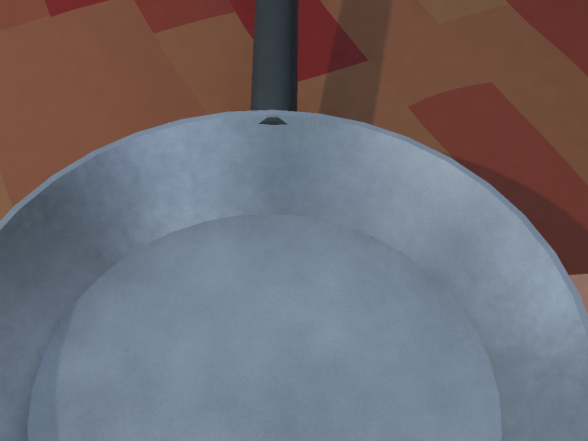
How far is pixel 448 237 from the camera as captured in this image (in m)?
0.36

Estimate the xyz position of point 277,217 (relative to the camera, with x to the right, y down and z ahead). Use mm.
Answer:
(-8, -2, 385)

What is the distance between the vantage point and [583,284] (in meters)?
0.37

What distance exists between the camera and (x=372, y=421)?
32.0 centimetres

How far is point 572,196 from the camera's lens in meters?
0.40

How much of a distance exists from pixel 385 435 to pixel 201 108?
0.680 feet

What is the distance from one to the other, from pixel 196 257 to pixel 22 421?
10.1 cm

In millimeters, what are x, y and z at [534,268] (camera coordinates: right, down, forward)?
(96, 19, 326)

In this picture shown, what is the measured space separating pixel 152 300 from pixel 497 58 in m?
0.25

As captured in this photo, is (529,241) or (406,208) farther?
(406,208)

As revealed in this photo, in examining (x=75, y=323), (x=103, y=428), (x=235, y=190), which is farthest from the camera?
(x=235, y=190)

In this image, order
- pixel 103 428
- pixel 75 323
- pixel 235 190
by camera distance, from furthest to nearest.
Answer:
pixel 235 190
pixel 75 323
pixel 103 428

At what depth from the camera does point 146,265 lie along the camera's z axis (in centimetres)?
36.5

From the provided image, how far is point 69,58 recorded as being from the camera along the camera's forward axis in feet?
1.52

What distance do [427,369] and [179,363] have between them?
101 millimetres

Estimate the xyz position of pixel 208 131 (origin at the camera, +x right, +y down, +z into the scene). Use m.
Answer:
(-0.039, -0.040, 0.369)

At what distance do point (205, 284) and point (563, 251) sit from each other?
167 mm

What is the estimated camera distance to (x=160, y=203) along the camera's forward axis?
372 mm

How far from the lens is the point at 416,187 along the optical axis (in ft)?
1.19

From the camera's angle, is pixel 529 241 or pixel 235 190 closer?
pixel 529 241

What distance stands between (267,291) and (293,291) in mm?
11

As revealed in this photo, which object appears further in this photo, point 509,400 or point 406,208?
point 406,208

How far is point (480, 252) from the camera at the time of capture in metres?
0.35
